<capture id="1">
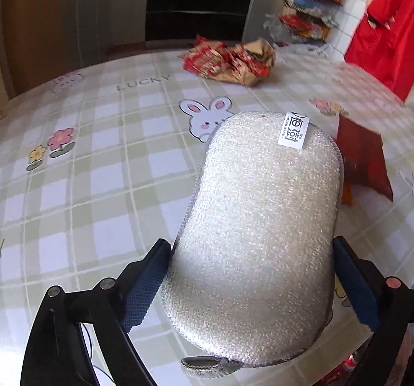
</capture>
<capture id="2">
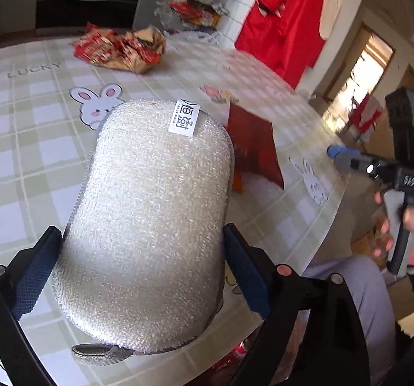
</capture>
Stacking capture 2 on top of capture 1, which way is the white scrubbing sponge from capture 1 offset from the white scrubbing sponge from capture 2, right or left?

right

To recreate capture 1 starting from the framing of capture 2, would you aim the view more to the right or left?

left

